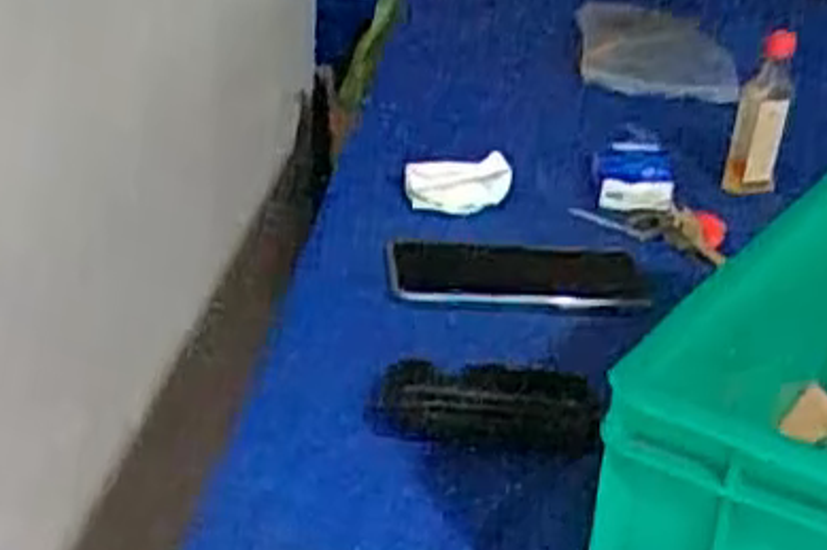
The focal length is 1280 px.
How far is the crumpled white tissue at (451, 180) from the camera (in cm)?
93.4
